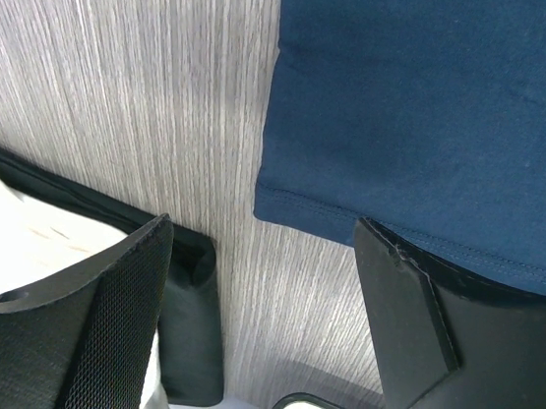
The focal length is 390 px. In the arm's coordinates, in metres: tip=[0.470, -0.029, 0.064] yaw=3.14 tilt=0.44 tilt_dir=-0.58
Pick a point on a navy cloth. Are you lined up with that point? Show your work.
Navy cloth: at (428, 109)
Spot straight below the gripper: (302, 160)
Error right in the image ≈ 0.049 m
Error up in the image ≈ 0.035 m
Image right, in the arm's axes = (cos(yaw), sin(yaw)) = (cos(3.14), sin(3.14)) = (-1.000, 0.002)
Image up, in the arm's axes = (-sin(yaw), cos(yaw)) = (-0.002, -1.000)
Move = error right × image right + error up × image up = 0.049 × (-1.000, 0.002) + 0.035 × (-0.002, -1.000) = (-0.049, -0.035) m
New position = tip + move = (0.470, -0.029) + (-0.049, -0.035) = (0.421, -0.064) m
Length of the move = √((-0.049)² + (-0.035)²) = 0.060 m
Lined up (within 0.02 m)? 0.060 ≥ 0.02, so no
